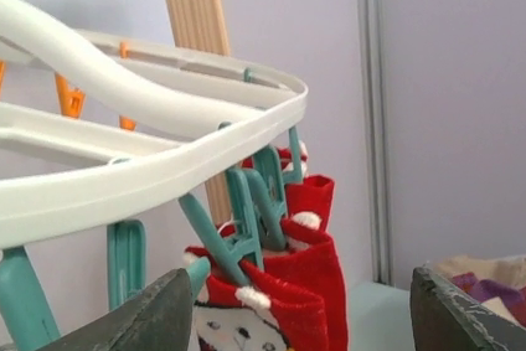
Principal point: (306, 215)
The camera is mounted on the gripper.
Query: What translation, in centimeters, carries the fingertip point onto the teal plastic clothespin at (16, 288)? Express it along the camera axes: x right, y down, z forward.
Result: (-6.9, 0.0, -2.1)
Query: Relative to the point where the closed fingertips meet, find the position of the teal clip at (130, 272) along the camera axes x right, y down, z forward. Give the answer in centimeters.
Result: (-5.5, 0.0, 2.1)
